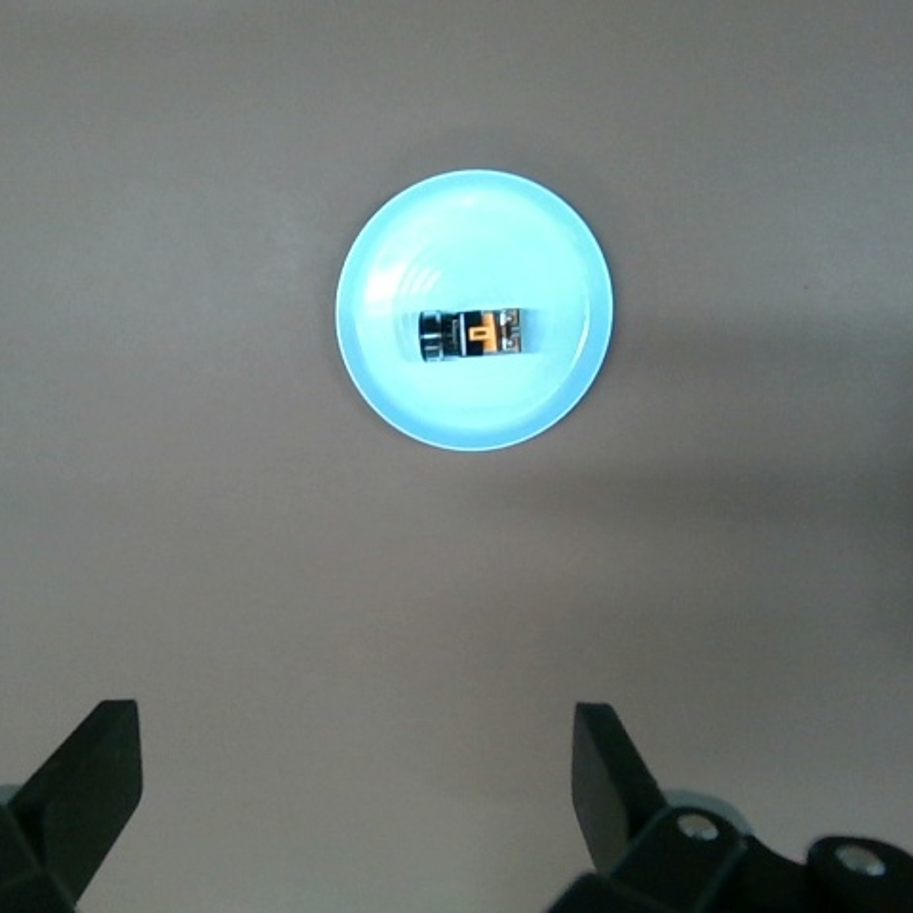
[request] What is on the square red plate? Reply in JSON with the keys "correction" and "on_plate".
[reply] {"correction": "The plate is round and light blue, not square and red.", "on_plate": "a small black part with an orange section"}
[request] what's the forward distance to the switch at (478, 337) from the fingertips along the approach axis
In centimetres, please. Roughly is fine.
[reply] 33 cm
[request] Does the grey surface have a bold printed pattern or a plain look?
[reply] The grey surface looks plain, with only soft shadows across it.
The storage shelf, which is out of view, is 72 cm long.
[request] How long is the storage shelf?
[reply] 72 cm
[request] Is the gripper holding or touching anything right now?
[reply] No, the gripper's jaws are open and it isn't holding or touching any object.
